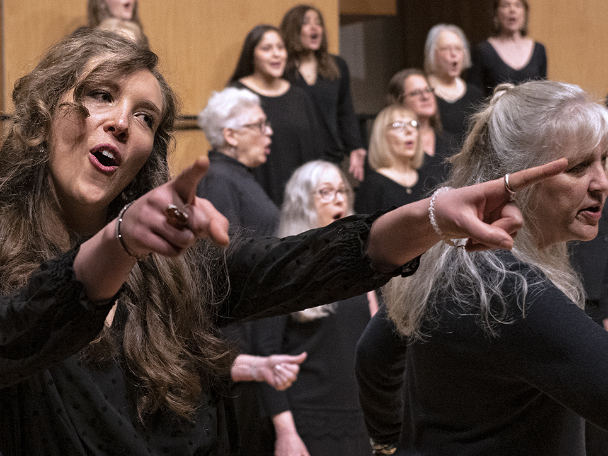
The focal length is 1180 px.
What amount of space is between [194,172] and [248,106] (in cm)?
318

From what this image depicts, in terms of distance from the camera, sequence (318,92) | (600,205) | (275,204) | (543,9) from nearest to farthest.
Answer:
(600,205)
(275,204)
(318,92)
(543,9)

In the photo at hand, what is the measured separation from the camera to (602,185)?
5.86 ft

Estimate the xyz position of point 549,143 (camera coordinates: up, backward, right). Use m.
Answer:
(0.13, -1.79, 0.37)

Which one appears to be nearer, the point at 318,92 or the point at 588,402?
the point at 588,402

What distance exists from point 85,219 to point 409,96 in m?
3.89

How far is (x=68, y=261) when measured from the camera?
114cm

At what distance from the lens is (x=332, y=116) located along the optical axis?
18.0ft

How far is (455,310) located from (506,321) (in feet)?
0.33

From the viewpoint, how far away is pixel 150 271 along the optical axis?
4.66 feet

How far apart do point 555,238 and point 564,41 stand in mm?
5508

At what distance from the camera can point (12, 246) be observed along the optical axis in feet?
4.61

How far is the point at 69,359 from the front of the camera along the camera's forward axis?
139cm

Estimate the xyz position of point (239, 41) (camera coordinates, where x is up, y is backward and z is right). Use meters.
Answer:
(0.99, -6.24, -0.34)

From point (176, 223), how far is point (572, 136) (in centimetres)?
90

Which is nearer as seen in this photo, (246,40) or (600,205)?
(600,205)

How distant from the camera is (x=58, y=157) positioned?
1.40m

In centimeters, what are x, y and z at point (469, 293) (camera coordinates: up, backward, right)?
(-10, -174, 24)

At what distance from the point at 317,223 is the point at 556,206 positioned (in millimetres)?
2083

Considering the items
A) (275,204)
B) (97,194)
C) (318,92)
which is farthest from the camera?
(318,92)

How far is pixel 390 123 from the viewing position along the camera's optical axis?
476cm

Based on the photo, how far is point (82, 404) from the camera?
1363 mm
